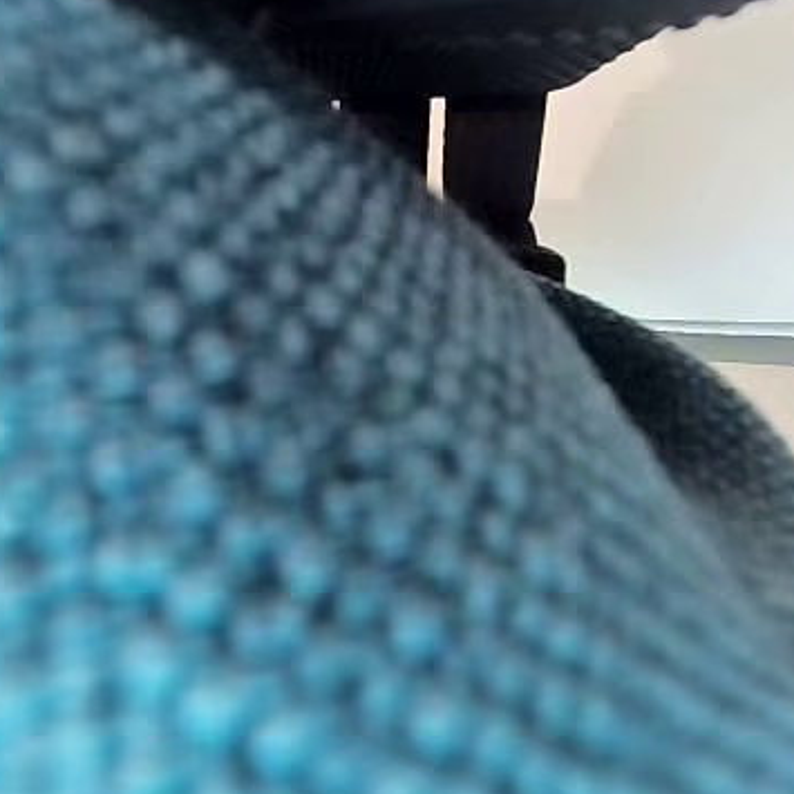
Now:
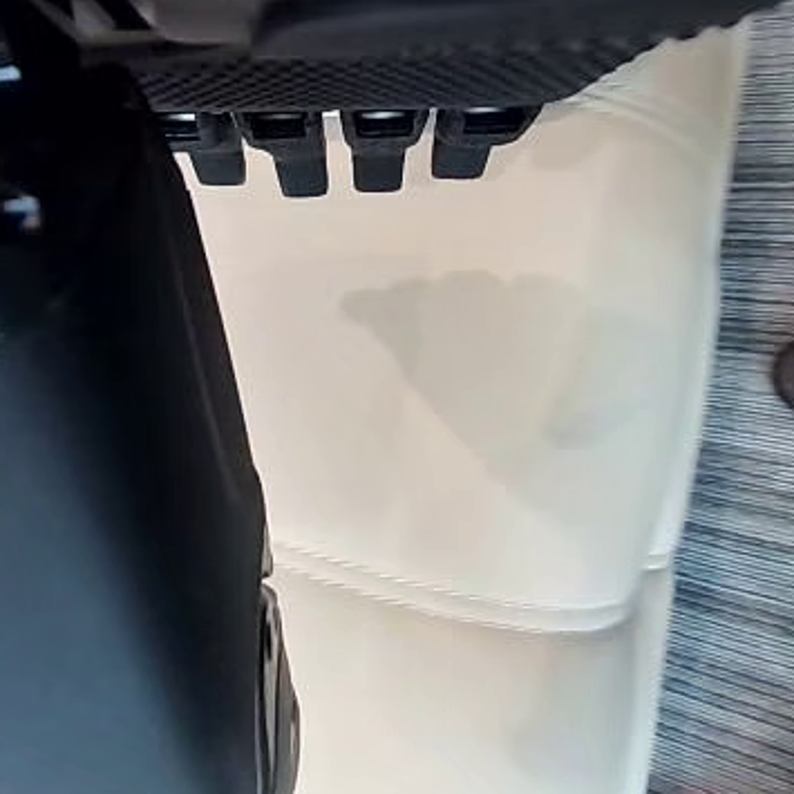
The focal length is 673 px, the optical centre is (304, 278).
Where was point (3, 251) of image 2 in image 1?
moved
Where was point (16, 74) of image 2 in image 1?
moved
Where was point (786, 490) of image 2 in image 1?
out of view
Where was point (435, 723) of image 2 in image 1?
out of view
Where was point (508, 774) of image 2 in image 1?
out of view
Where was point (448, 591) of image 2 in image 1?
out of view
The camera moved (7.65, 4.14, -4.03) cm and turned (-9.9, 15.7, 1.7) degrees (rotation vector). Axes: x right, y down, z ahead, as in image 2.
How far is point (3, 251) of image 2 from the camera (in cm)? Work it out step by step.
Same point in image 1: it moved, so can't triangulate
Depth ≈ 4.6 cm
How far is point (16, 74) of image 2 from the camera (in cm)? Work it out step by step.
Same point in image 1: it moved, so can't triangulate
Depth ≈ 5.1 cm
